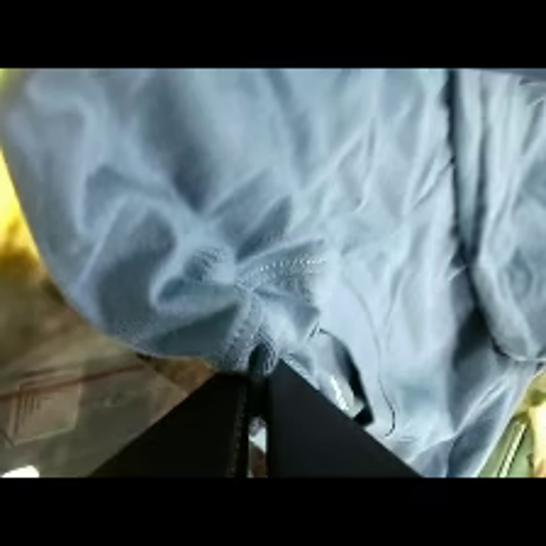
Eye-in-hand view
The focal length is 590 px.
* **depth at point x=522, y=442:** 28.9 in
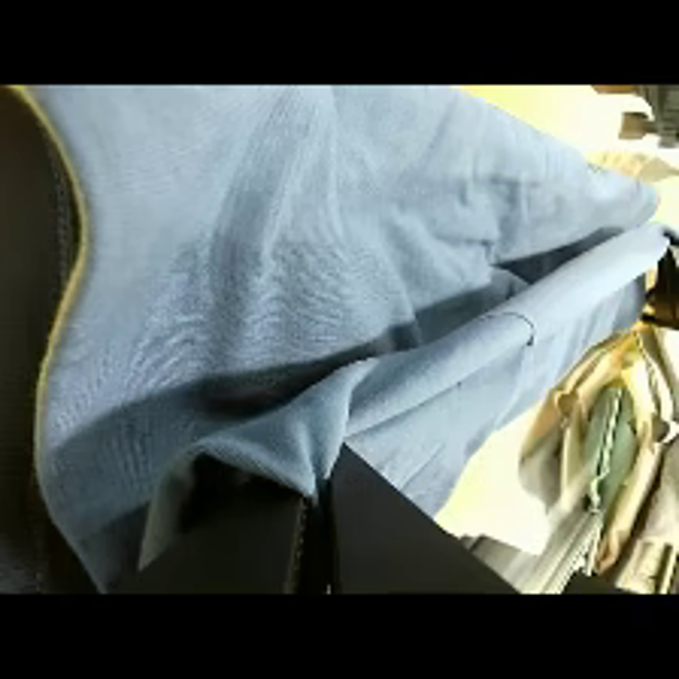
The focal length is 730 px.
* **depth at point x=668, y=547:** 36.4 in
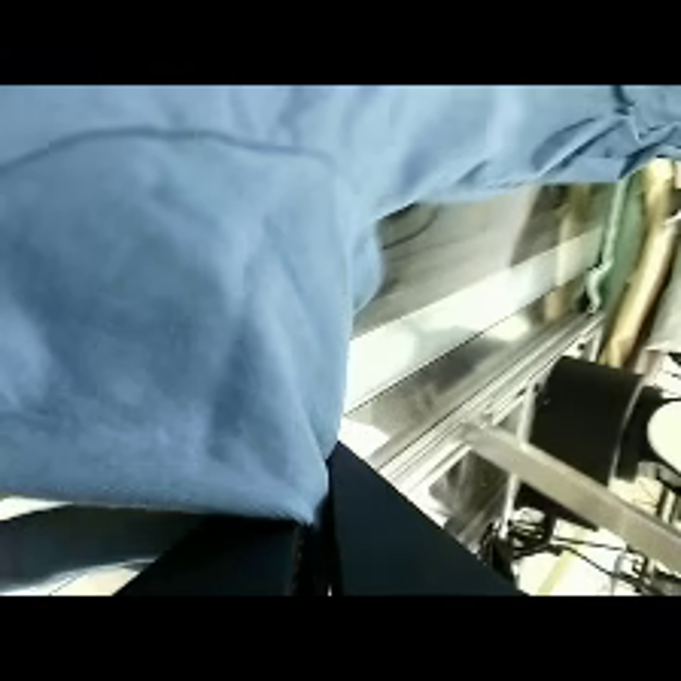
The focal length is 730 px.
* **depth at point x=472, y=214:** 17.7 in
